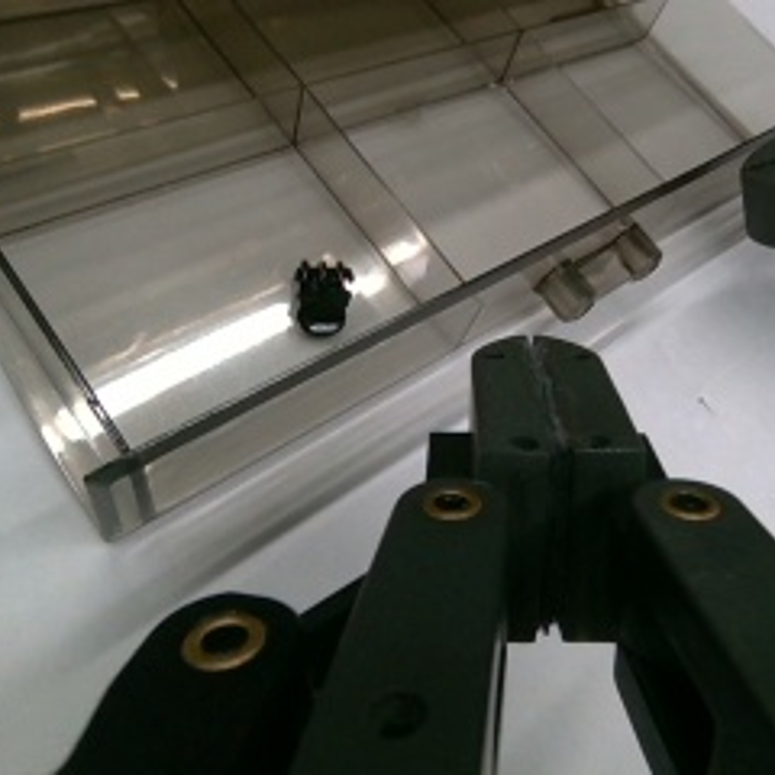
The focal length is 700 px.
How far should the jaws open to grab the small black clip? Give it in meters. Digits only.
0.011
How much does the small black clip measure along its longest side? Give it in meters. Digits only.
0.015
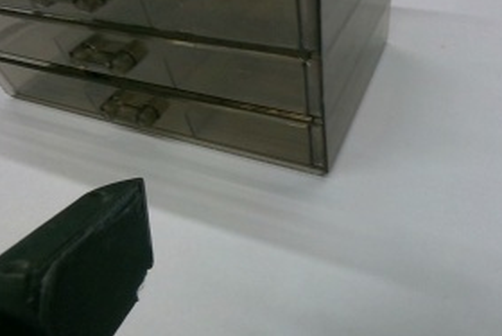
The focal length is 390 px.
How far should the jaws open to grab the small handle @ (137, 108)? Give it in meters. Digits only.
0.017
